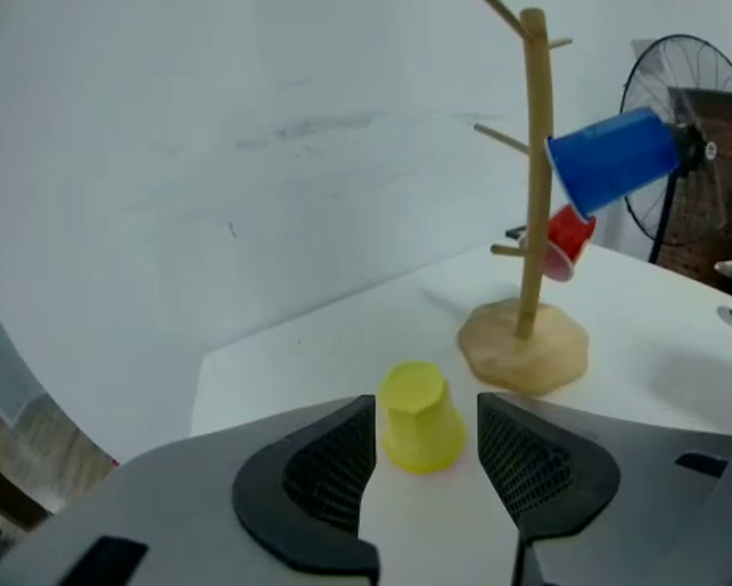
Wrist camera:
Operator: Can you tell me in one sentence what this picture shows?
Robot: My gripper's two black-padded fingers are open around an upside-down yellow cup on a white table, with a wooden mug tree holding a blue cup and a red cup behind it.
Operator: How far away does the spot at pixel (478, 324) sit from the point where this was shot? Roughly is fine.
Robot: About 29 cm.
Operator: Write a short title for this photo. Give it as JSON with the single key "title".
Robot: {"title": "Gripper Facing a Yellow Cup Beside a Wooden Mug Tree"}
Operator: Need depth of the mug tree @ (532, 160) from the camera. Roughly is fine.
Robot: Estimated at 15 cm.
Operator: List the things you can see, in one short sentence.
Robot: I can see a yellow cup, a blue cup, a red cup, a wooden mug tree, a white table, a black fan and my gripper's fingers.
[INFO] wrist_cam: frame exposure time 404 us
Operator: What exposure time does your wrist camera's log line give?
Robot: The log line gives an exposure time of 404 us.
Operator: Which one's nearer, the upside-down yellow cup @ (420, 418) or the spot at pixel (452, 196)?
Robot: The upside-down yellow cup @ (420, 418) is nearer.
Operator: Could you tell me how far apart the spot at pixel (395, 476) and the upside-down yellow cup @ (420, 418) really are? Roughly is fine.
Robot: Estimated: 8 cm.
